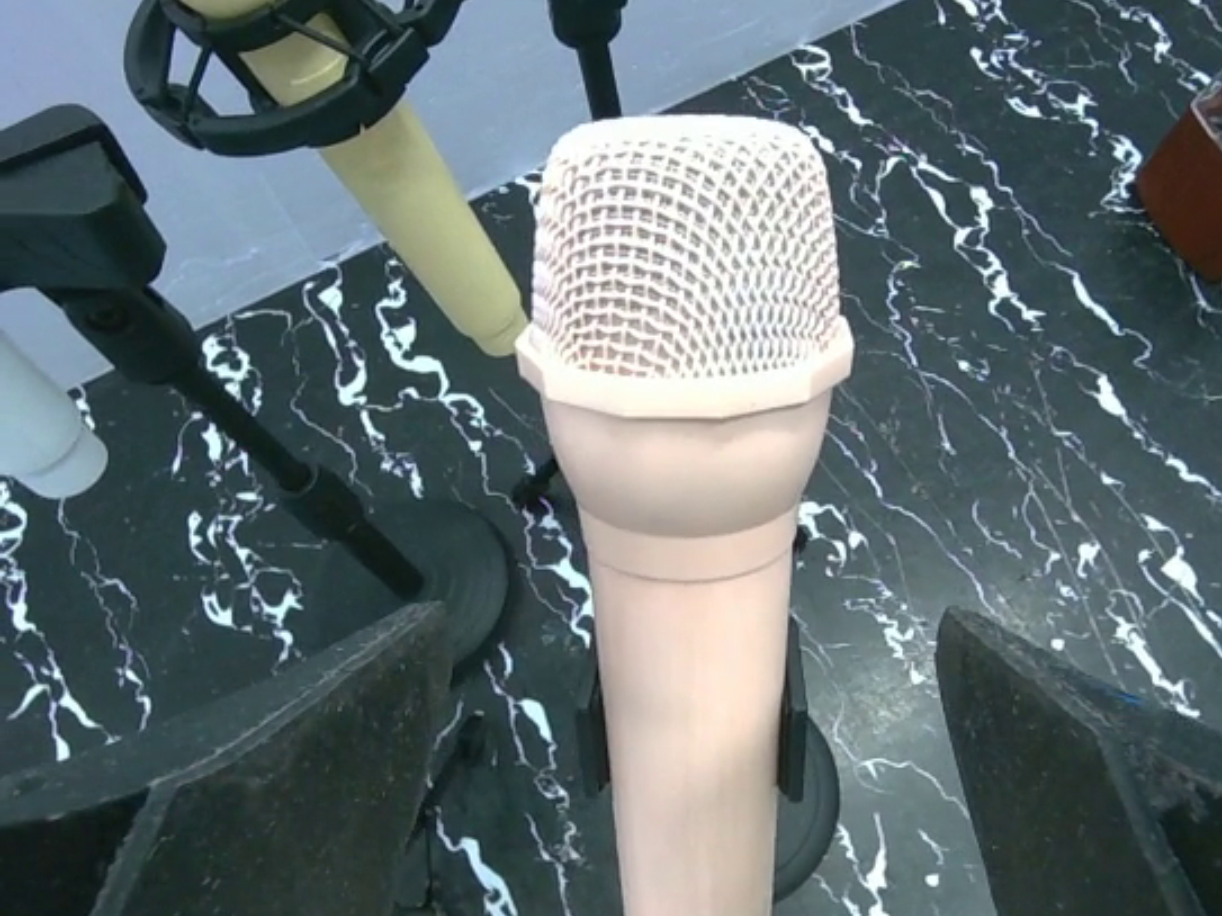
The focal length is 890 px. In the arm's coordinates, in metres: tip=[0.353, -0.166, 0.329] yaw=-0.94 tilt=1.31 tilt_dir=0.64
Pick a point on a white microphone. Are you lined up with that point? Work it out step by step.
White microphone: pixel (687, 349)
Where the gripper would land if lowered straight down: (692, 628)
Gap right in the image ≈ 0.002 m
Gap up in the image ≈ 0.022 m
Image right, in the arm's axes = (cos(yaw), sin(yaw)) = (cos(-0.94), sin(-0.94)) = (0.590, -0.808)
Image up, in the arm's axes = (-sin(yaw), cos(yaw)) = (0.808, 0.590)
Move = gap right · image right + gap up · image up = 0.002 · (0.590, -0.808) + 0.022 · (0.808, 0.590) = (0.019, 0.011) m
New position = tip + move = (0.353, -0.166) + (0.019, 0.011) = (0.372, -0.155) m
Distance to move = √(0.019² + 0.011²) = 0.022 m
Lined up (within 0.02 m)? 0.022 ≥ 0.02, so no
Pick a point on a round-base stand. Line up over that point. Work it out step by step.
Round-base stand: pixel (806, 822)
Where the gripper would land if lowered straight down: (692, 628)
Gap right in the image ≈ 0.040 m
Gap up in the image ≈ 0.003 m
Image right, in the arm's axes = (cos(yaw), sin(yaw)) = (cos(-0.94), sin(-0.94)) = (0.590, -0.808)
Image up, in the arm's axes = (-sin(yaw), cos(yaw)) = (0.808, 0.590)
Move = gap right · image right + gap up · image up = 0.040 · (0.590, -0.808) + 0.003 · (0.808, 0.590) = (0.026, -0.031) m
New position = tip + move = (0.353, -0.166) + (0.026, -0.031) = (0.379, -0.197) m
Distance to move = √(0.026² + (-0.031)²) = 0.040 m
Lined up before moving (within 0.02 m)? 0.040 ≥ 0.02, so no
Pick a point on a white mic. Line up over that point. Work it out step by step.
White mic: pixel (52, 451)
Where the gripper would land if lowered straight down: (692, 628)
Gap right in the image ≈ -0.200 m
Gap up in the image ≈ 0.085 m
Image right, in the arm's axes = (cos(yaw), sin(yaw)) = (cos(-0.94), sin(-0.94)) = (0.590, -0.808)
Image up, in the arm's axes = (-sin(yaw), cos(yaw)) = (0.808, 0.590)
Move = gap right · image right + gap up · image up = -0.200 · (0.590, -0.808) + 0.085 · (0.808, 0.590) = (-0.049, 0.212) m
New position = tip + move = (0.353, -0.166) + (-0.049, 0.212) = (0.304, 0.046) m
Distance to move = √((-0.049)² + 0.212²) = 0.218 m
Lined up before moving (within 0.02 m)? 0.218 ≥ 0.02, so no
